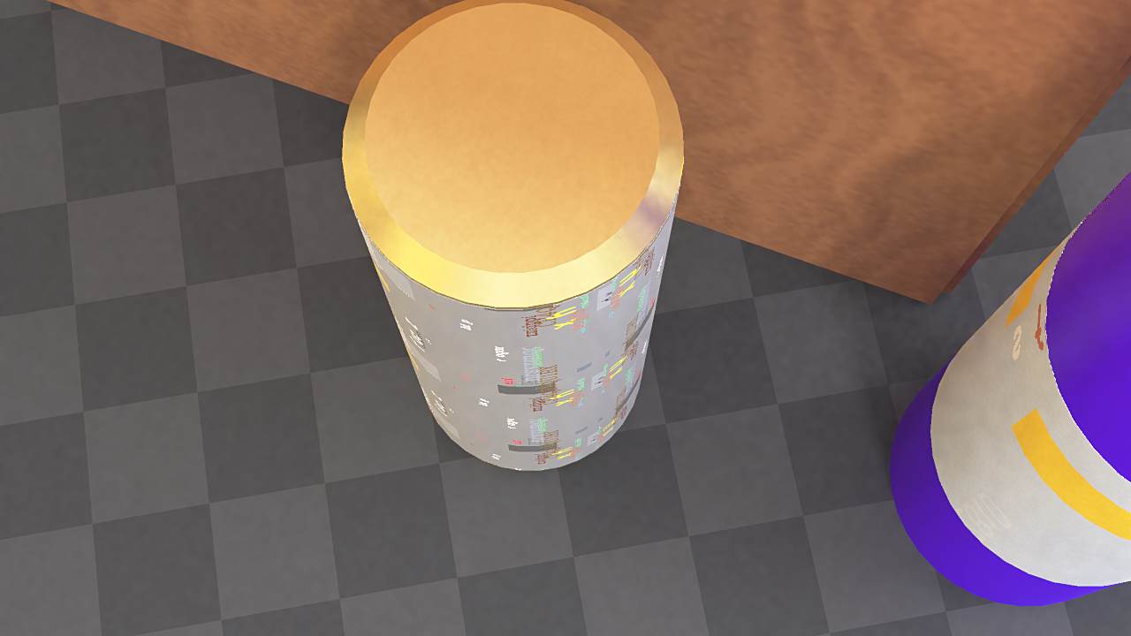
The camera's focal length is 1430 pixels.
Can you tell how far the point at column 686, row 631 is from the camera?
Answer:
32.8 centimetres
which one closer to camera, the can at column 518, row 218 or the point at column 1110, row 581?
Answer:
The can at column 518, row 218
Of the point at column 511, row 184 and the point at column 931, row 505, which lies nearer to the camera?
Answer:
The point at column 511, row 184
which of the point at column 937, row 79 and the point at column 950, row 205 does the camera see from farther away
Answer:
The point at column 950, row 205
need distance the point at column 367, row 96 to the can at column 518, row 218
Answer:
3.1 centimetres
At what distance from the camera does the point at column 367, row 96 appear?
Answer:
22.1 centimetres
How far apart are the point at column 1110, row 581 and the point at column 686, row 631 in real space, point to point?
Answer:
9.3 centimetres
